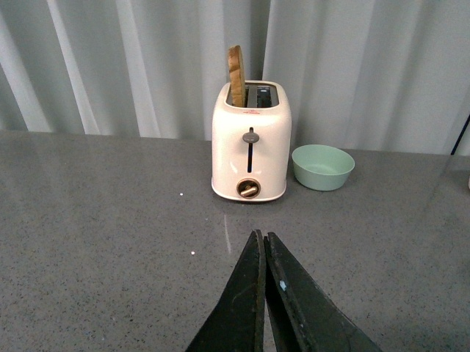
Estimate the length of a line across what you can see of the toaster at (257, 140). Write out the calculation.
True size ≈ 12.1 cm
Endpoints: (212, 139), (289, 142)
Size in the image = √((289 − 212)² + (142 − 139)²) = 77 px
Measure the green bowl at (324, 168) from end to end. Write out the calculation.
True size ≈ 11.5 cm
Endpoints: (294, 167), (353, 167)
Size in the image = 353 − 294 = 59 px
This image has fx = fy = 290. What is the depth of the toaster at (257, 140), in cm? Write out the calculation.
Distance = focal length × true size ÷ size in the image = 290 × 12.1 ÷ 77 = 45.6 cm
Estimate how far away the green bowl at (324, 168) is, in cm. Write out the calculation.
Distance = focal length × true size ÷ size in the image = 290 × 11.5 ÷ 59 = 56.5 cm
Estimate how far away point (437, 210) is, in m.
0.51
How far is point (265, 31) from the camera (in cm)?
60.3
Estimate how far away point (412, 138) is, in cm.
69.5
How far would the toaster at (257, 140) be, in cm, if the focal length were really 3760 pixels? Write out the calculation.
Distance = focal length × true size ÷ size in the image = 3760 × 12.1 ÷ 77 = 590.9 cm
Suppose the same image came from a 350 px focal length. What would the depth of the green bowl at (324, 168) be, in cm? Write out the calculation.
Distance = focal length × true size ÷ size in the image = 350 × 11.5 ÷ 59 = 68.2 cm
